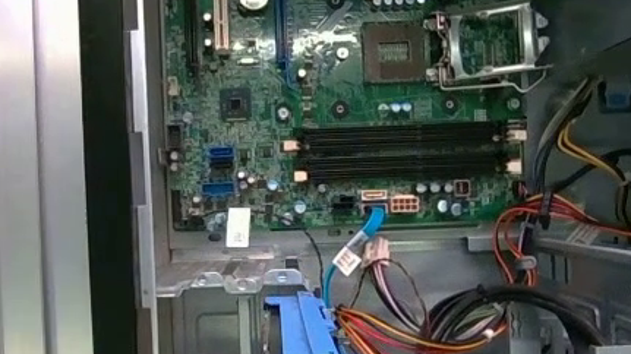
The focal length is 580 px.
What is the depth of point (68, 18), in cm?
42.2
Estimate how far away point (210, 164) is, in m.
0.393
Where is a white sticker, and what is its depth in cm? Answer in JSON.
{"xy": [237, 217], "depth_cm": 34.3}
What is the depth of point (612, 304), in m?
0.294
